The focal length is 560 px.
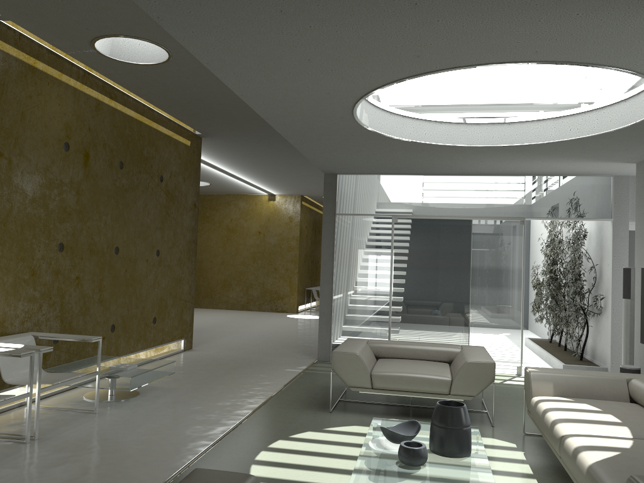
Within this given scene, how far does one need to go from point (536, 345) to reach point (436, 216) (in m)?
3.35

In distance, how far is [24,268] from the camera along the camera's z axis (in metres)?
5.01

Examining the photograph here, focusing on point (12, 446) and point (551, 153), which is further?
point (551, 153)

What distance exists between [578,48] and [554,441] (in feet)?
7.87

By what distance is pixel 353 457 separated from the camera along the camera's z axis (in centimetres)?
400

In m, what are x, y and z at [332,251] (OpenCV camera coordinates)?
(0.15, 0.14, 8.05)

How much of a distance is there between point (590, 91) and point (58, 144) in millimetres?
4947

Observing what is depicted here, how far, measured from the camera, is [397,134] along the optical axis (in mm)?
5686

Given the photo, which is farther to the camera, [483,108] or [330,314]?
[330,314]

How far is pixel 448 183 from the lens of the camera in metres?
7.79

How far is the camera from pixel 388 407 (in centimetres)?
546

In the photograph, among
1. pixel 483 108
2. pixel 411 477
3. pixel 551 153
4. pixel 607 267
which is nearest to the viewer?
pixel 411 477

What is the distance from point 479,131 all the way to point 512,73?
4.72ft

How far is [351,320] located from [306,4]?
18.5 ft

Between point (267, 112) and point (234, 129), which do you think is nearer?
point (267, 112)

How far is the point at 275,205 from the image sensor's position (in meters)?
15.7

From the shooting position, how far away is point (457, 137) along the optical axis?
5927 millimetres

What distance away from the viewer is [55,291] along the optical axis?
5.43m

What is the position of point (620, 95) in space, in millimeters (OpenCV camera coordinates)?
(2658, -1297, 4967)

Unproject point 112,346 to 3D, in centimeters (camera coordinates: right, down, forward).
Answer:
(-242, 122, 645)

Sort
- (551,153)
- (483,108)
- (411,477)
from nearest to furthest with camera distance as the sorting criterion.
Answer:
(411,477) → (483,108) → (551,153)

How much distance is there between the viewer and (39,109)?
5146 mm

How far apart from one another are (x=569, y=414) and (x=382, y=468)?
143cm
